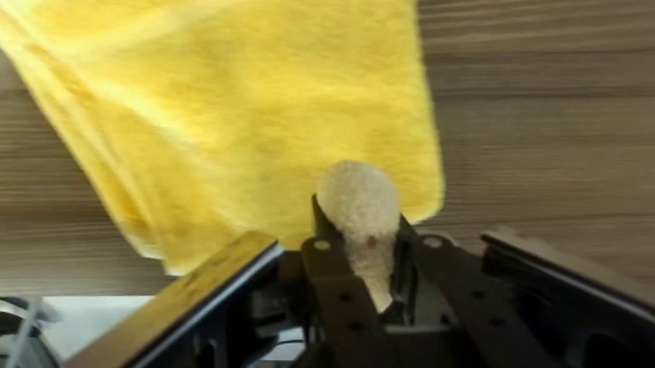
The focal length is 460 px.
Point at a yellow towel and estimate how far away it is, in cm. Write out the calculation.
Pixel: (266, 89)
Edge pixels: (55, 129), (436, 129)
Span in the image = 436 - 55 = 381 px
Physical span ≈ 19.1 cm
Distance from the camera = focal length × physical span / span in the image = 460 × 19.1 / 381 = 23.1 cm
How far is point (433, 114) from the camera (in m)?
0.226
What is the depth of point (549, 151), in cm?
23.4
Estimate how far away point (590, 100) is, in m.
0.217
